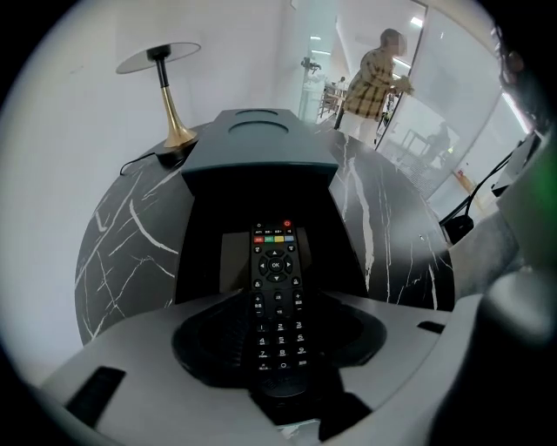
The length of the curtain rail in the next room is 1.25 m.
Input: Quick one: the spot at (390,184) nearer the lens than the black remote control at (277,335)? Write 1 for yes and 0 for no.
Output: 0
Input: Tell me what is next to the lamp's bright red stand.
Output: The lamp's stand is gold and black, not red, and a dark blue-grey box is next to it.
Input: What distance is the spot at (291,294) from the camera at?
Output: It's roughly 9.7 centimetres from the lens.
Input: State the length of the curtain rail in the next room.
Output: 1.25 m
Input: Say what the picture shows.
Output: The picture shows a gripper with a black remote control at a dark marble-patterned table, with a box and a lamp on it and a person in the background.
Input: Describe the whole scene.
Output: A gripper holds a black remote control in front of a dark blue-grey box on a black table with white marble-like veins. A lamp with a gold and black stand sits on the left side of the table. In the background, a person in a checked top stands near glass panels in a bright white room.
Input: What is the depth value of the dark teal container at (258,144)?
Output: It's 12.8 centimetres away.
